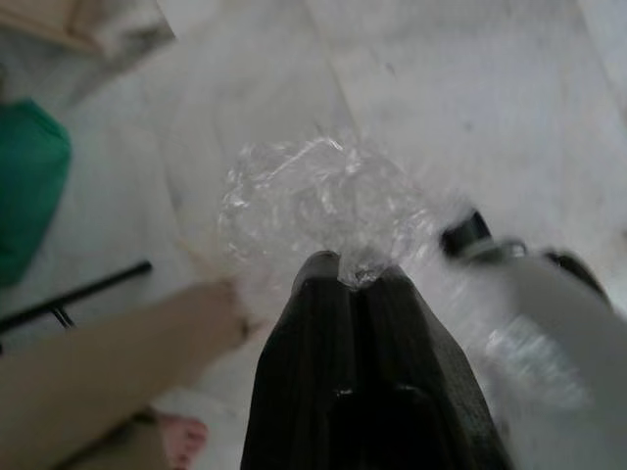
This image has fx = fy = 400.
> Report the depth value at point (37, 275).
Approximately 90.6 cm
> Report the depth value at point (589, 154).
Approximately 55.9 cm
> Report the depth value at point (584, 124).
Approximately 55.8 cm
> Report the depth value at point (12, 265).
Approximately 87.9 cm
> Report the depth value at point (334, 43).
Approximately 65.0 cm
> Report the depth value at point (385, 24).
Approximately 62.2 cm
